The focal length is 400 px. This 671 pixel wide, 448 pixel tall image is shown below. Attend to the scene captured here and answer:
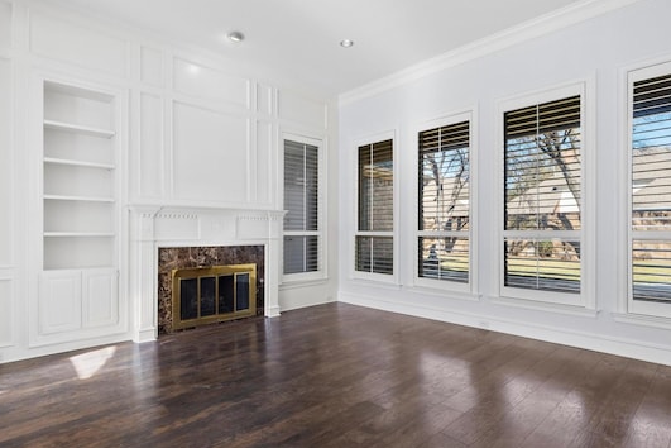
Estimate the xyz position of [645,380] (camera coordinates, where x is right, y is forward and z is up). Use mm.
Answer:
(2268, 3009, -1145)

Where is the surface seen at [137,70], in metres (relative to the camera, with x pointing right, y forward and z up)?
(-2.04, 4.05, 1.58)

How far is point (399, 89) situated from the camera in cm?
536

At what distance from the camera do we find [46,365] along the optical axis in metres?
3.22

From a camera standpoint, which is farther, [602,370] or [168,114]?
[168,114]

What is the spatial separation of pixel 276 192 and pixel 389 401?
10.8 ft

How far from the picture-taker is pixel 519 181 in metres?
4.21

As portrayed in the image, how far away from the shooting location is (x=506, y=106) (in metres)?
4.30

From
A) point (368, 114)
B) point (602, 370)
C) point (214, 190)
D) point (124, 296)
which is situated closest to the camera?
point (602, 370)

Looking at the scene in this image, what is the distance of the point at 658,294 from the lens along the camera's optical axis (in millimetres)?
3371

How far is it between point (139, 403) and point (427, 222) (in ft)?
12.1

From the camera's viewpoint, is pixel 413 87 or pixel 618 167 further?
pixel 413 87

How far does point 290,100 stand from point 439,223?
2594 mm

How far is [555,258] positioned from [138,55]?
15.2ft

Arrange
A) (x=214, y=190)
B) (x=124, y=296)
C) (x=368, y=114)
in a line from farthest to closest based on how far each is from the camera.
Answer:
(x=368, y=114)
(x=214, y=190)
(x=124, y=296)

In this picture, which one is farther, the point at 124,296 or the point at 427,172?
the point at 427,172

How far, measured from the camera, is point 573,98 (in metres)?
3.87

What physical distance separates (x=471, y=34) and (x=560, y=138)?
144 centimetres

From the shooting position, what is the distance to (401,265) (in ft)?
17.4

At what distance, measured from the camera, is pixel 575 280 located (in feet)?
12.6

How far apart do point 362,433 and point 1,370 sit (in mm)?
2940

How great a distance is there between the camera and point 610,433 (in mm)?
2235

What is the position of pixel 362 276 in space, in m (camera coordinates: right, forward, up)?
(0.38, 5.80, -0.76)
